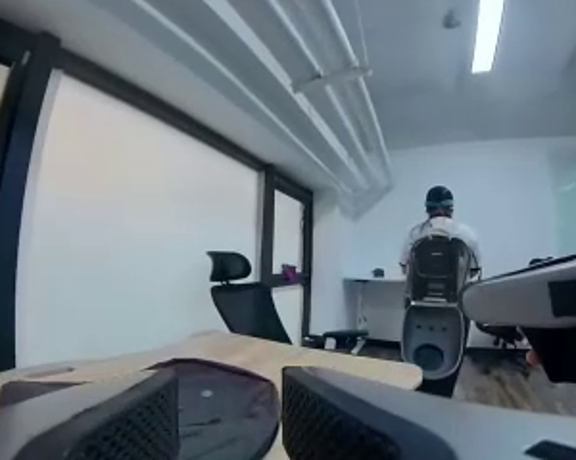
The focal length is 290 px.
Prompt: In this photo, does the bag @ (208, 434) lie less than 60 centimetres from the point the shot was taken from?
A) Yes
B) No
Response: A

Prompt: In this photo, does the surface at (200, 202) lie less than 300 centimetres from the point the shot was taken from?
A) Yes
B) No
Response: A

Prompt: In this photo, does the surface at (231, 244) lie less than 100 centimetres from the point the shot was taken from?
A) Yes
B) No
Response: B

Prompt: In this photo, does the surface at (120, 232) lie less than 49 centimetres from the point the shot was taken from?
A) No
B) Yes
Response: A

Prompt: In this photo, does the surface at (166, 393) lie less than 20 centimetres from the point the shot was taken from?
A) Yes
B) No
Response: A

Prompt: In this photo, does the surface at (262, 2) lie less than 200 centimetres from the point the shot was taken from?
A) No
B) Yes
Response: B

